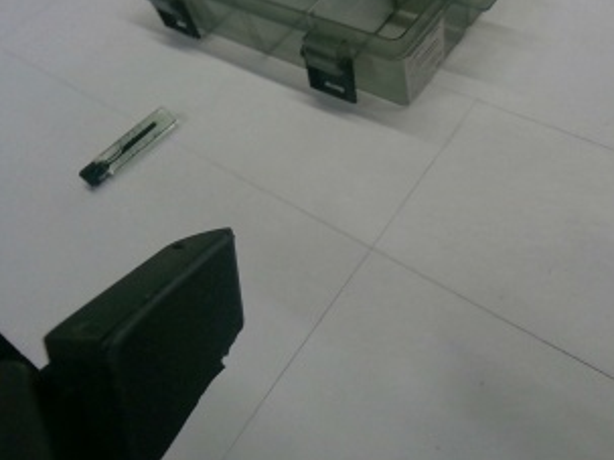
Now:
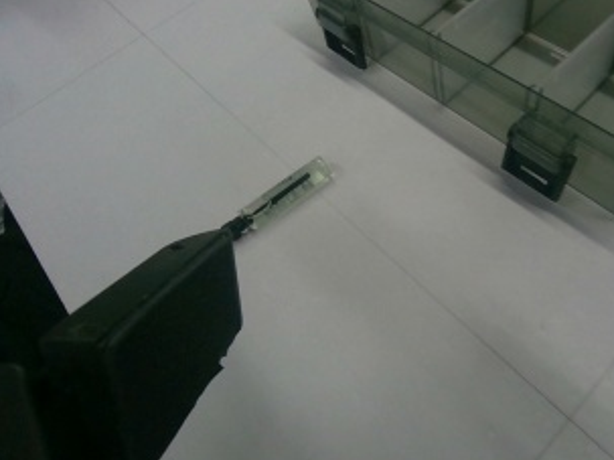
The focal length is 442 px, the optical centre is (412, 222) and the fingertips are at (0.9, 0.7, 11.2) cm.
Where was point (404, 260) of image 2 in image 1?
[241, 171]
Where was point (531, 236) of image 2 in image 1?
[340, 133]
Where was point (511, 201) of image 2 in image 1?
[323, 112]
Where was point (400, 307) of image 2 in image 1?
[240, 204]
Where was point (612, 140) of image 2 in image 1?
[367, 37]
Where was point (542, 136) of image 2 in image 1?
[320, 47]
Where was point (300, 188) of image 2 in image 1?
[149, 135]
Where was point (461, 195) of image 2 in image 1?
[283, 116]
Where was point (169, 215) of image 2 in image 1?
[32, 179]
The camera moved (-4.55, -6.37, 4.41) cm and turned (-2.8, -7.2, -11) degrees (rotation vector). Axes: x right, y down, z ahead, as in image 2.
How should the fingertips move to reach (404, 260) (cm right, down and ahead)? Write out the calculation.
Same point in image 1: (241, 171)
Lens distortion: small
Corrected for the turn = (241, 171) rotated by (2.8, 7.2, 11) degrees = (315, 126)
Parallax in y = 126 - 260 = -134 px
Pixels from centre = 126 - 222 = -96 px
Depth = (focal length * move down - pixels from centre * move ahead) / parallax = (442 * (-6.37) - (-96) * 4.41) / (-134) = (-2815.54 - (-423.36)) / (-134) = -2392.18 / (-134) = 17.9 cm
Right of the camera = (x - centre x) * depth / focal length = (404 - 412) * 17.9 / 442 = -0.3 cm
Down from the camera = (y - centre y) * depth / focal length = (260 - 222) * 17.9 / 442 = 1.5 cm
Offset = (right, down, depth) - fingertips = (-0.3, 1.5, 17.9) - (0.9, 0.7, 11.2) = (-1.2, 0.8, 6.7) cm
Would the fingertips close on that exact spot? no
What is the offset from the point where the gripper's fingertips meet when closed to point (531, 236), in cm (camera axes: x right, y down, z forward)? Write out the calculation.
Same point in image 1: (340, 133)
Lens distortion: small
Corrected for the turn = (340, 133) rotated by (2.8, 7.2, 11) degrees = (416, 105)
Parallax in y = 105 - 236 = -131 px
Pixels from centre = 105 - 222 = -117 px
Depth = (focal length * move down - pixels from centre * move ahead) / parallax = (442 * (-6.37) - (-117) * 4.41) / (-131) = (-2815.54 - (-515.97)) / (-131) = -2299.57 / (-131) = 17.6 cm
Right of the camera = (x - centre x) * depth / focal length = (531 - 412) * 17.6 / 442 = 4.7 cm
Down from the camera = (y - centre y) * depth / focal length = (236 - 222) * 17.6 / 442 = 0.6 cm
Offset = (right, down, depth) - fingertips = (4.7, 0.6, 17.6) - (0.9, 0.7, 11.2) = (3.8, -0.1, 6.4) cm
Would the fingertips close on that exact spot? no
